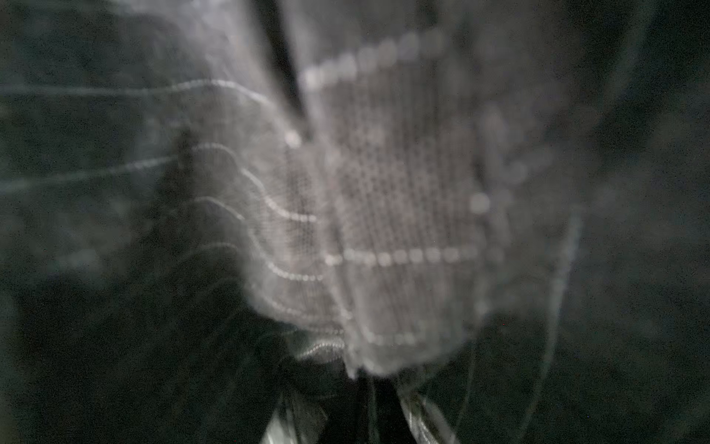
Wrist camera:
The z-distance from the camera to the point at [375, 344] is 3.2 inches.
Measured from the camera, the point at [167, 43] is 2.3 inches away.
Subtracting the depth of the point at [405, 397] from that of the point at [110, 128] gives -1.3 inches.
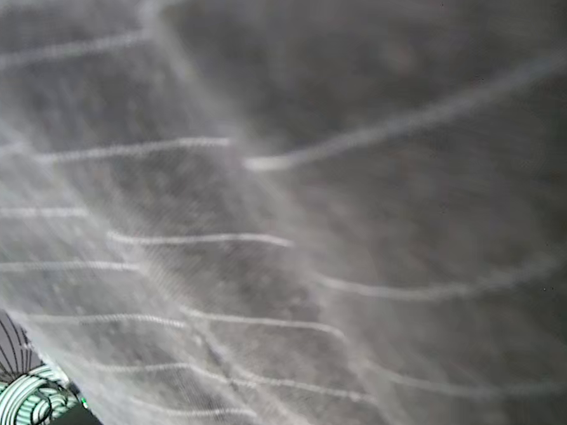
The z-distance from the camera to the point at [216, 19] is 1.9 inches.
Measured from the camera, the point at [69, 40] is 2.6 inches away.
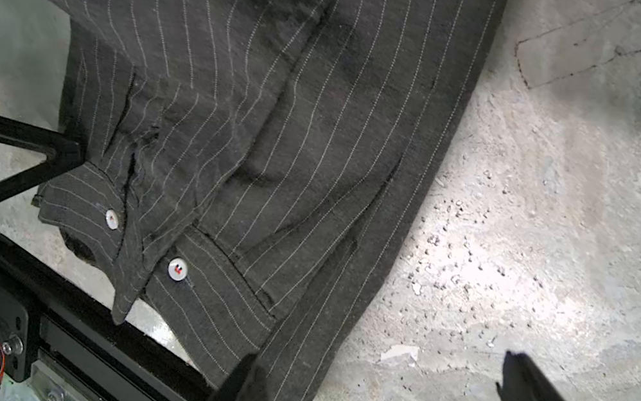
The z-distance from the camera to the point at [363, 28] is 7.2 inches.
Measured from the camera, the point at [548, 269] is 7.1 inches away.
